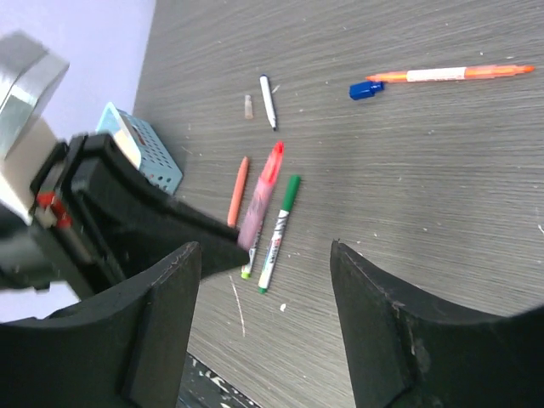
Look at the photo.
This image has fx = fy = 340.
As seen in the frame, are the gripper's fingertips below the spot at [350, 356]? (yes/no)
No
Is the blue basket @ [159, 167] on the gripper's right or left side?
Left
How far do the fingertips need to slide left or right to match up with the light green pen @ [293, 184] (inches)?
1.2 in right
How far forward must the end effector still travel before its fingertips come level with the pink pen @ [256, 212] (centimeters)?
Approximately 5.3 cm
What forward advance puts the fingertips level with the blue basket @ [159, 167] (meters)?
Approximately 0.292 m
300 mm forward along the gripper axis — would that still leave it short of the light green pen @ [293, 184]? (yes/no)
No
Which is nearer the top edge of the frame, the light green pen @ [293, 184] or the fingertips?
The light green pen @ [293, 184]
